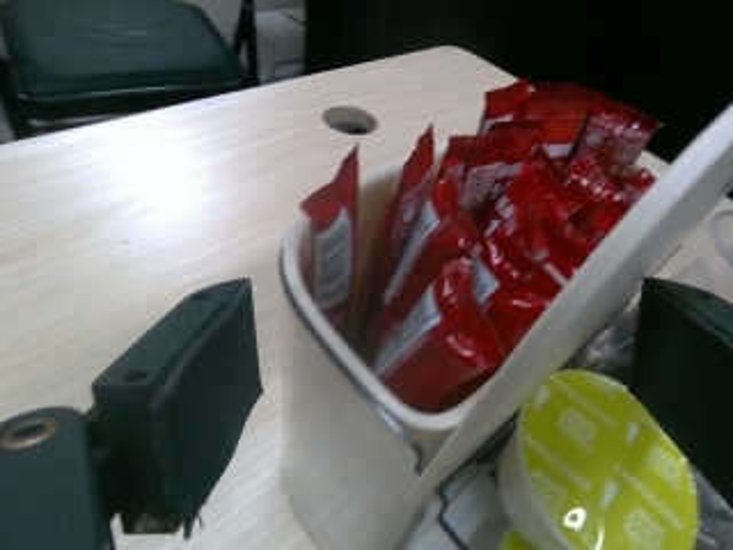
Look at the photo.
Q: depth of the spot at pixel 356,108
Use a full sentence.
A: Along the camera's viewing axis, the spot at pixel 356,108 is 18.4 inches out.
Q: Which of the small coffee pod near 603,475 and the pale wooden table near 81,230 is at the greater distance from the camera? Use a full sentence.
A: Between the pale wooden table near 81,230 and the small coffee pod near 603,475, the one that lies farther from the camera is the pale wooden table.
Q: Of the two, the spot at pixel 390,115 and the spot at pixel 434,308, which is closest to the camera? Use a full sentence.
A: Checking the spot at pixel 390,115 against the spot at pixel 434,308, the one with less depth is the spot at pixel 434,308.
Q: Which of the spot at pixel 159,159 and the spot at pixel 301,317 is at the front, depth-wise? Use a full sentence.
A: Of the spot at pixel 159,159 and the spot at pixel 301,317, the lower depth value goes to the spot at pixel 301,317.
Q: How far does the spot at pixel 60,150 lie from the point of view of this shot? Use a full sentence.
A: Relative to the camera, the spot at pixel 60,150 sits at a depth of 14.1 inches.
